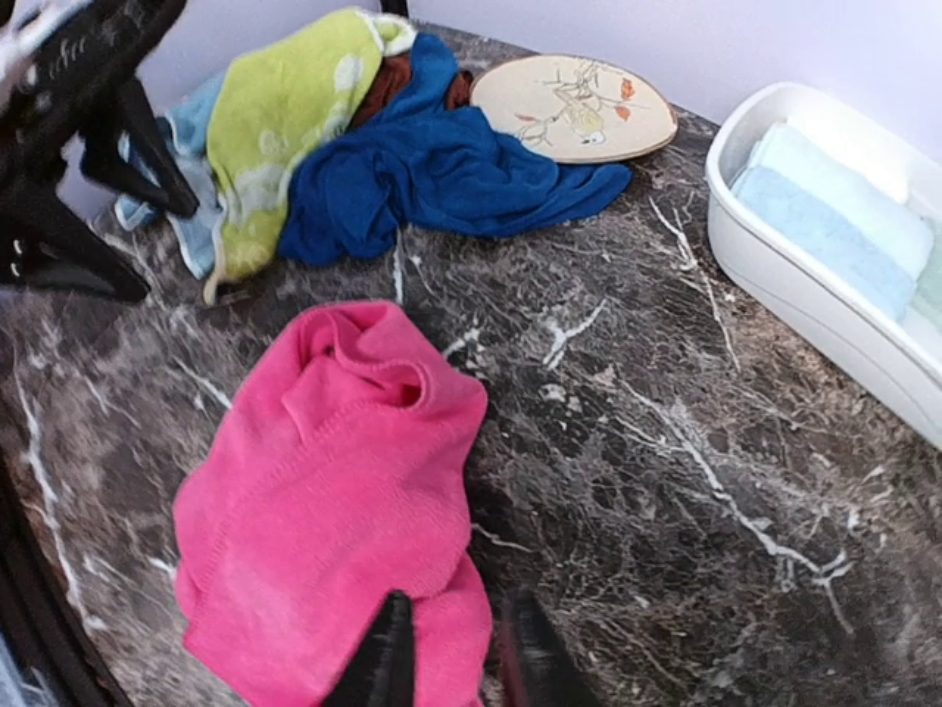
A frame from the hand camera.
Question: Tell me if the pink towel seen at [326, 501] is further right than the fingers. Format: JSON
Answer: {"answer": false}

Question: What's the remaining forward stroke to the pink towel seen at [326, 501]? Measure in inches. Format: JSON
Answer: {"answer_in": 4.3}

